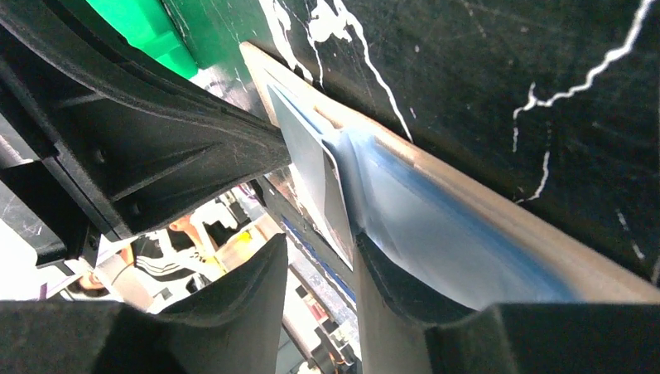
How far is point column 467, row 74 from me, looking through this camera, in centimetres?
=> 6.4 cm.
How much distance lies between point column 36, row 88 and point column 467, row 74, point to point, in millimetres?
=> 120 mm.
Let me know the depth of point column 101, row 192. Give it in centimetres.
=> 13.0 cm.
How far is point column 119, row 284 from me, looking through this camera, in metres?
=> 0.982 m.
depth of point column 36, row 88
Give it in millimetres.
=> 105 mm.
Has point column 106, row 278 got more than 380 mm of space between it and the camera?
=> Yes.
